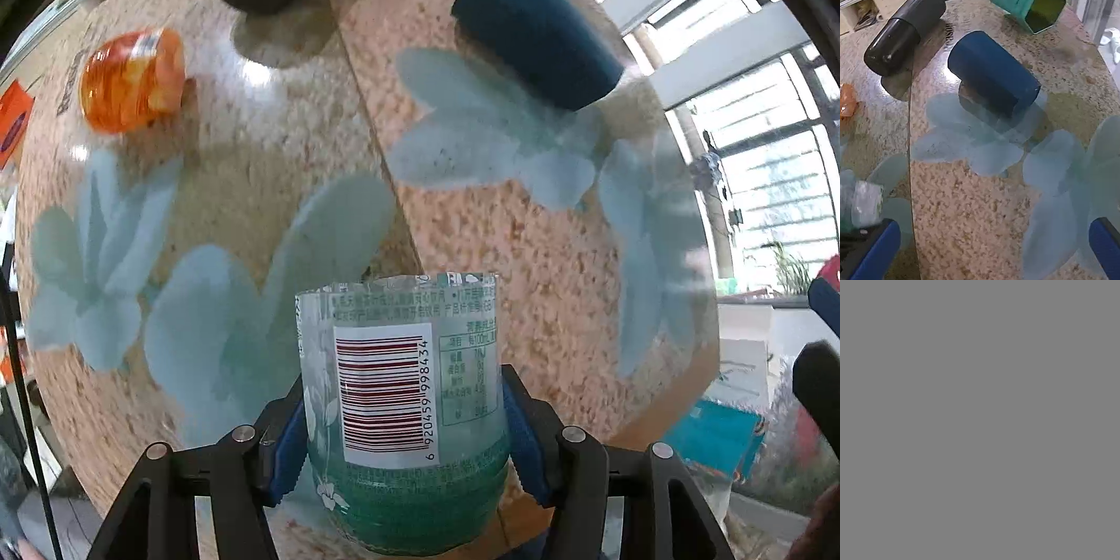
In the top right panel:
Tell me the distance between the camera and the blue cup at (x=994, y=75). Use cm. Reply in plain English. From where the picture was taken, the blue cup at (x=994, y=75) is about 26.4 centimetres away.
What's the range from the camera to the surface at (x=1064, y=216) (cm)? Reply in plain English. Looking through the camera, the surface at (x=1064, y=216) is about 24.2 centimetres away.
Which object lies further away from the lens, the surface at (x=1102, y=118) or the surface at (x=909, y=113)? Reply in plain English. Depth comparison of the surface at (x=1102, y=118) and the surface at (x=909, y=113): the farther is the surface at (x=909, y=113).
